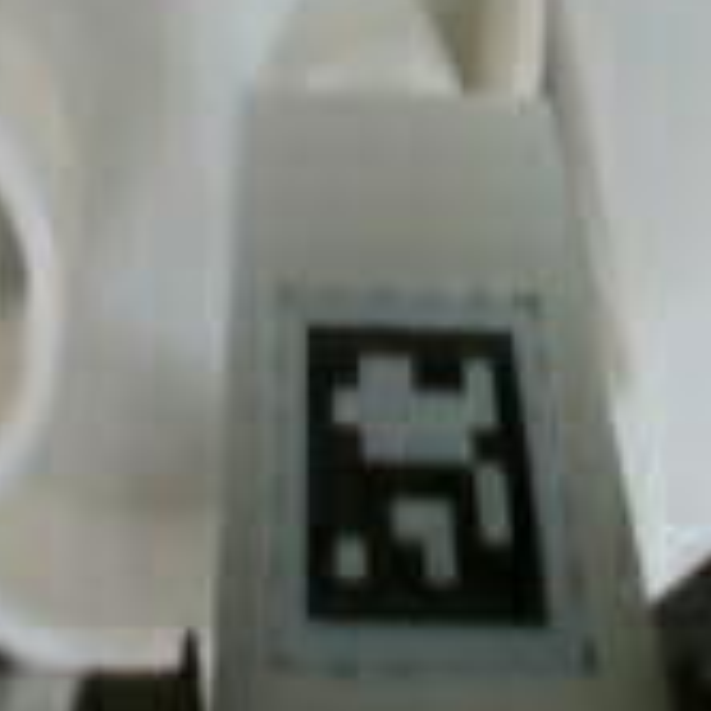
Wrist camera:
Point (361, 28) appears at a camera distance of 14.8 centimetres.
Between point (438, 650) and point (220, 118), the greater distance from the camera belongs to point (220, 118).
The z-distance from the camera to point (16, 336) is 15.7 centimetres.
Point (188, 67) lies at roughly 15.2 centimetres from the camera.
